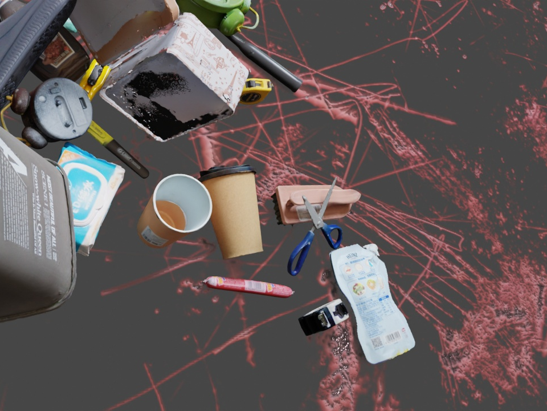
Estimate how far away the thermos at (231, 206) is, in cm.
78.1
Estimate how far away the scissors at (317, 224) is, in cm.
82.0
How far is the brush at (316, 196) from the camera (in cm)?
85.5
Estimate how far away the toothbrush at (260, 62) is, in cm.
92.7
